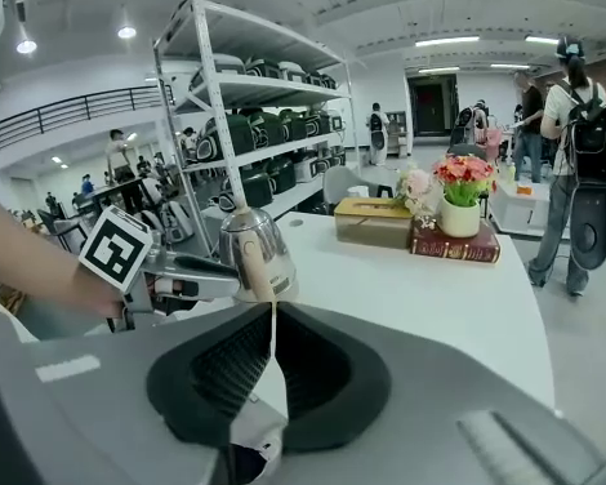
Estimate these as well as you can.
sensor-to-point at (165,137) distance (centimeters)	501
the point at (165,137) → the point at (427,111) length (centimeters)	879
the point at (268,143) or the point at (341,139) in front	point at (268,143)
